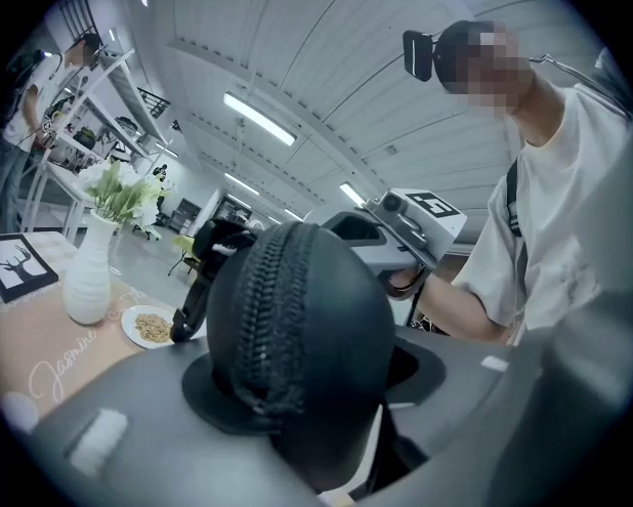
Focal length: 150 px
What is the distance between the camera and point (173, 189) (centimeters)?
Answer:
~318.9cm
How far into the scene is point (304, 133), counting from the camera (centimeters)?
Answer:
~196.3cm
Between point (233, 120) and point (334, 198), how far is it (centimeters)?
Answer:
~274.5cm
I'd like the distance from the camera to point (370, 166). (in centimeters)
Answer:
~215.2cm
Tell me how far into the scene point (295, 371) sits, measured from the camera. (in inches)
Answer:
~2.5in
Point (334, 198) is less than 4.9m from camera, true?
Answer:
Yes
